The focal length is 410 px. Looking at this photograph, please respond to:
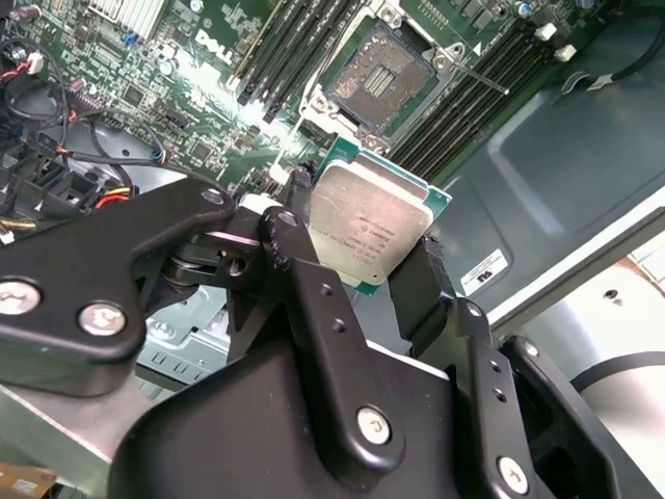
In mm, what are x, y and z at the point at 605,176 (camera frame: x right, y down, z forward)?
(137, -36, 203)

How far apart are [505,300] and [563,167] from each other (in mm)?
91

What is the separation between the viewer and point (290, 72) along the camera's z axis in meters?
0.277

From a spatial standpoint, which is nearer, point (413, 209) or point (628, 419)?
point (413, 209)

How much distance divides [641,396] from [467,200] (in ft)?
0.664

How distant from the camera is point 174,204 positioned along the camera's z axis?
9.5cm

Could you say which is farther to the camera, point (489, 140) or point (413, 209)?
point (489, 140)

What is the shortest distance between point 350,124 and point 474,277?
0.137 m

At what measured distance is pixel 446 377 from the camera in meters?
0.095

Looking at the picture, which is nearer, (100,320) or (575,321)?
(100,320)

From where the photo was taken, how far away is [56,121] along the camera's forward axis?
0.286m

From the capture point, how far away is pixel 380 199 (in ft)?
0.459

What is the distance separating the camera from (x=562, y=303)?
0.382m

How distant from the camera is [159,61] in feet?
0.907

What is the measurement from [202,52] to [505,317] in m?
0.248

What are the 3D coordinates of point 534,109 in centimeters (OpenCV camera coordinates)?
(14.2, -9.6, 28.5)

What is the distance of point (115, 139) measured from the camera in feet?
1.036

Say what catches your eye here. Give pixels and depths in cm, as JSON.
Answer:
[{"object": "green circuit board", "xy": [157, 62], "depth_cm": 27.7}]
